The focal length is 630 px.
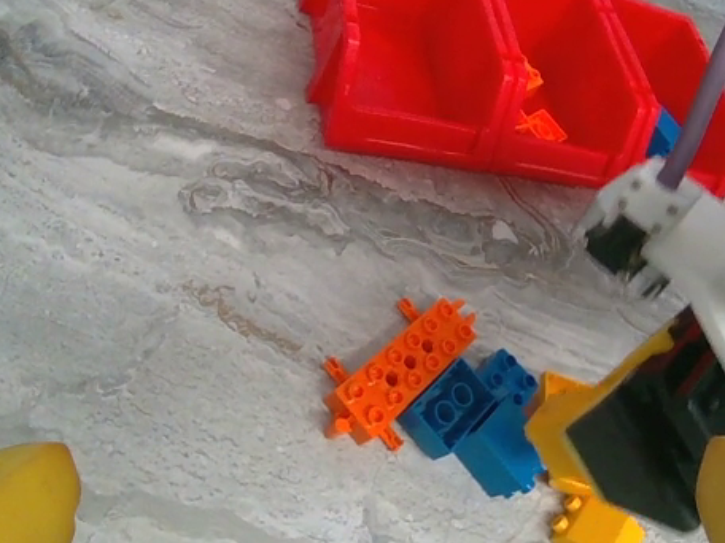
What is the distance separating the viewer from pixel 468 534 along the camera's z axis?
0.337 metres

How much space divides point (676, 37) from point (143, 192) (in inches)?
19.44

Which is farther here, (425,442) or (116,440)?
(425,442)

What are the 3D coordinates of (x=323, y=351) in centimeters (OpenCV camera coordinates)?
(-2.2, 4.4, 35.1)

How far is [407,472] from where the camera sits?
33.9 centimetres

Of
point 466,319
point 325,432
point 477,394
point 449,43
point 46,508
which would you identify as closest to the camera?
point 46,508

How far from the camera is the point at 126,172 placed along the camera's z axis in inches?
13.83

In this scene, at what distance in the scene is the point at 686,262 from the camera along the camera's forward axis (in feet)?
0.688

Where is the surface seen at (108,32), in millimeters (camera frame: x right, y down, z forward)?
(-161, -151, 389)

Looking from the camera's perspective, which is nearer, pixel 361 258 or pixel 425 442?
pixel 425 442

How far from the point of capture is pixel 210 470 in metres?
0.300

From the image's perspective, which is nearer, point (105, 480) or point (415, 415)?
point (105, 480)

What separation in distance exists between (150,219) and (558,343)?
27.3 cm

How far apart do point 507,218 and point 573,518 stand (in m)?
0.207

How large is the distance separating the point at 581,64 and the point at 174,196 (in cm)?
35.0

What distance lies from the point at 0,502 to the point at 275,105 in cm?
36.6

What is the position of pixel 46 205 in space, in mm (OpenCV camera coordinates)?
(-164, -35, 325)

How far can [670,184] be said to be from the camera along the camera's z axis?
228 mm

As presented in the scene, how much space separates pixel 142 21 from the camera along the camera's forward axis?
40.4 centimetres

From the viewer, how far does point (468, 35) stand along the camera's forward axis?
444 millimetres

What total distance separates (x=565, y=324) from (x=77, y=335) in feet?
1.005

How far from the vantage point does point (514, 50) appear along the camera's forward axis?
1.366 feet

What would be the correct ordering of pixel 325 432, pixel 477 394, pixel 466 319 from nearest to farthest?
pixel 325 432, pixel 477 394, pixel 466 319
